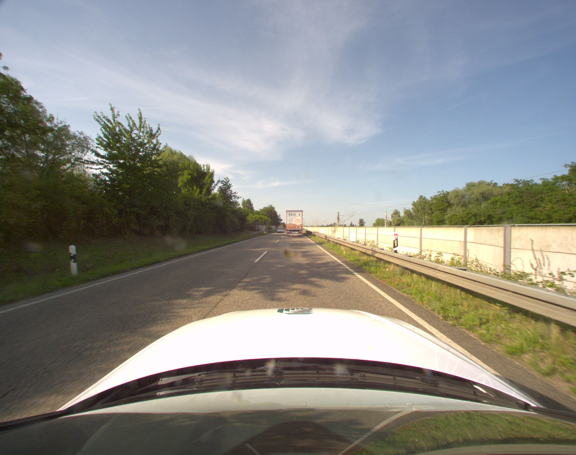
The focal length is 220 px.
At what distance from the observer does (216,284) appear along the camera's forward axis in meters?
5.73

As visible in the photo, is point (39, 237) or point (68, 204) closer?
point (39, 237)

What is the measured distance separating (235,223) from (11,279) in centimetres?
3046

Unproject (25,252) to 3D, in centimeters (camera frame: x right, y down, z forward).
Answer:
(-995, 97, 804)

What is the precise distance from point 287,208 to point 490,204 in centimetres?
5018

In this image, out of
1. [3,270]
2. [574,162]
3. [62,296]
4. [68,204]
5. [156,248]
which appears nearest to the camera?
[62,296]

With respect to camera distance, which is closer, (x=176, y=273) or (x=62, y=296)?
(x=62, y=296)

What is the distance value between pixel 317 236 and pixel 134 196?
20.0 meters

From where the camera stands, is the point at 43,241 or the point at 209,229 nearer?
the point at 43,241

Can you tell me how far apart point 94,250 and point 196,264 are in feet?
18.3

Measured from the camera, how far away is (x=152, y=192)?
15.2m

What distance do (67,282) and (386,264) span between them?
9509 mm

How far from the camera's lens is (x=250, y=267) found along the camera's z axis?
26.7 feet

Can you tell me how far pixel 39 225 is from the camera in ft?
28.5

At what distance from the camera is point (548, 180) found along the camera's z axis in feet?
144

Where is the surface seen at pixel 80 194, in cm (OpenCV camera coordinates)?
(-1101, -162, 1122)

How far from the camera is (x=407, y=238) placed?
2232 centimetres

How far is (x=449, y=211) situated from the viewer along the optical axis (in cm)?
5759

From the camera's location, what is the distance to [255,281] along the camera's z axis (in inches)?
244

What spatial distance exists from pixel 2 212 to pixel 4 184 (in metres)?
1.00

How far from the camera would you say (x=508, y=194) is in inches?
1736

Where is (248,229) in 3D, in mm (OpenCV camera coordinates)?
(-10492, 791, 51941)

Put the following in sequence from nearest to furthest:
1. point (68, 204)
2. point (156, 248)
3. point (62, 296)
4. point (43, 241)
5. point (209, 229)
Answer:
point (62, 296), point (43, 241), point (68, 204), point (156, 248), point (209, 229)
